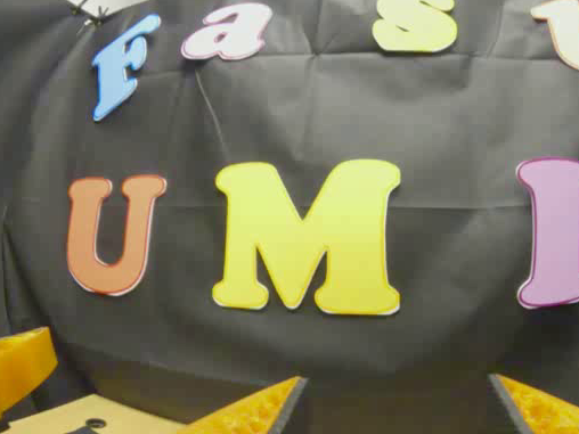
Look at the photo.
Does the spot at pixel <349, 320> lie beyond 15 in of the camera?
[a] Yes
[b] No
[a]
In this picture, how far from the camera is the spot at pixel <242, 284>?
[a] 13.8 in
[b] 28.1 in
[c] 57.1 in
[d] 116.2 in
[b]
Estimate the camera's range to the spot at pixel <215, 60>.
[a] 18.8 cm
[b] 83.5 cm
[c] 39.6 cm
[b]
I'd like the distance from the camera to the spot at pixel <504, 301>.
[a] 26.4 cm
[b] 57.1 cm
[b]
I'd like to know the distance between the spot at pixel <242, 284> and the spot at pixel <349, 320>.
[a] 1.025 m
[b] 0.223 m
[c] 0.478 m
[b]
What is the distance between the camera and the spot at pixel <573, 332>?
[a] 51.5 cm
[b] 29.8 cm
[a]
